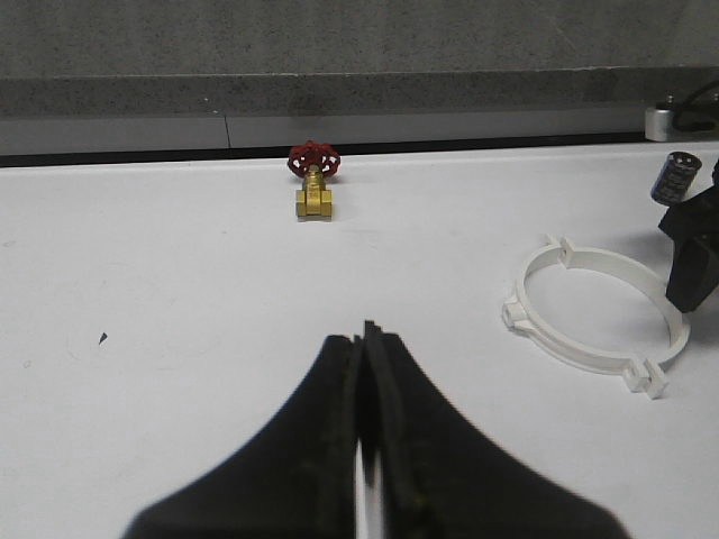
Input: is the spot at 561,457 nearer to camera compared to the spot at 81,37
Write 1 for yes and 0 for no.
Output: 1
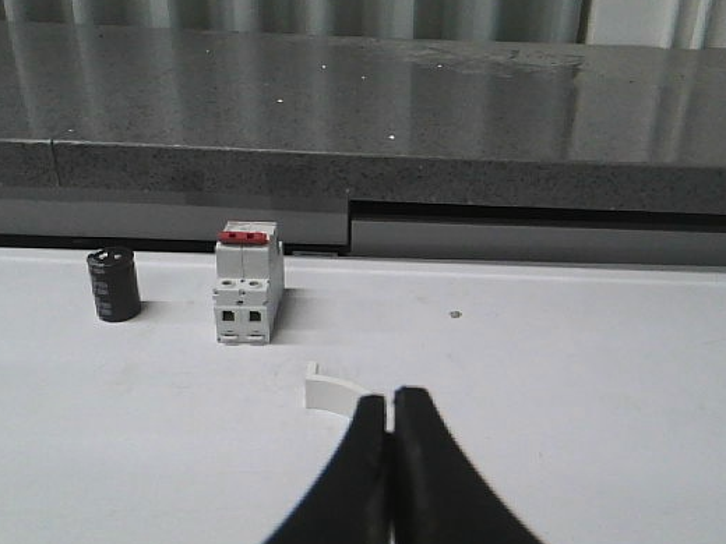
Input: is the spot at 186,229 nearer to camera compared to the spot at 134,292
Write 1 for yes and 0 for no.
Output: 0
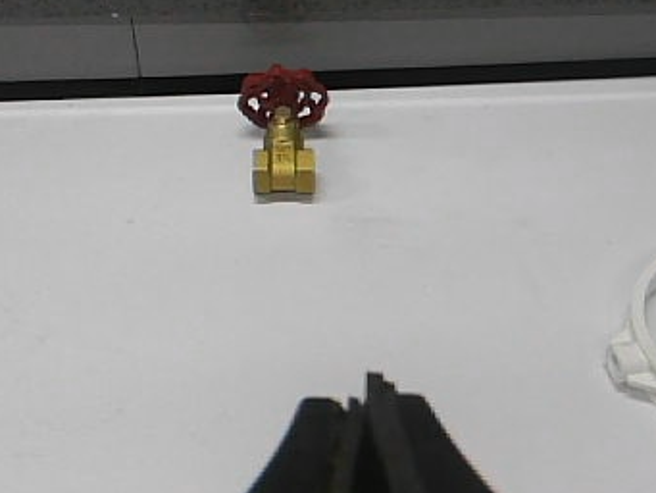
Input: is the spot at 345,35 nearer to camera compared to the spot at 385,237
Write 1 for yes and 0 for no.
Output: 0
